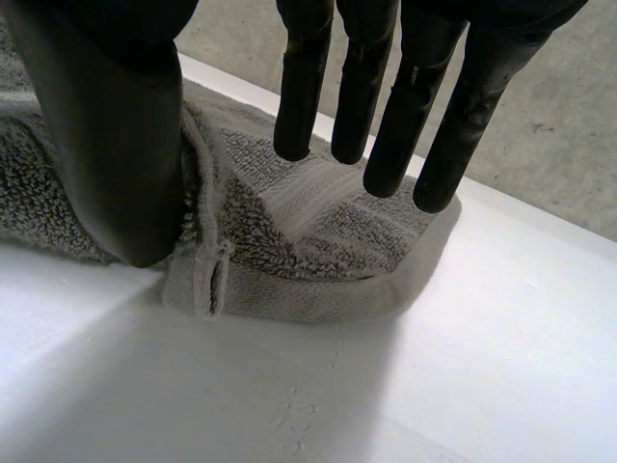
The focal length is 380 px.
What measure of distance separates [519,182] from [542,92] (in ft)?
0.430

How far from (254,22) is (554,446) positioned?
67.9cm

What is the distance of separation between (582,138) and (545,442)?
1.573ft

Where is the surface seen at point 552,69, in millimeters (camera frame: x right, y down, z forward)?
(342, -219, 519)

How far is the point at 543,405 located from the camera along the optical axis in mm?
237

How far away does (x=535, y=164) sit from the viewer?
1.840ft

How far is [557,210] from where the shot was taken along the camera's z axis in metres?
0.569

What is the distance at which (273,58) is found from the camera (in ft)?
2.137

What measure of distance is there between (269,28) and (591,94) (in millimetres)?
492

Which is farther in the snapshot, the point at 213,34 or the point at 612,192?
the point at 213,34

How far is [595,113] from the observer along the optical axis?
0.517 m

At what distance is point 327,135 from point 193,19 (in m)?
0.343

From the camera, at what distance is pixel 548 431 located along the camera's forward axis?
0.719 ft

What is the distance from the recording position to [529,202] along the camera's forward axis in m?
0.580

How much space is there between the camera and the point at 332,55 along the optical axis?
613 millimetres

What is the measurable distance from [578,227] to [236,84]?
0.579 meters

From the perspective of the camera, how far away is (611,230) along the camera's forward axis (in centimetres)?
55.1

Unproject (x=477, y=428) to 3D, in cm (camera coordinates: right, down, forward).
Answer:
(9.3, 10.8, 20.2)

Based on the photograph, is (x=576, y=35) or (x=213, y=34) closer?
(x=576, y=35)

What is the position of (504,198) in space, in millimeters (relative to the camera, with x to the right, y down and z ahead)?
(286, -43, 542)
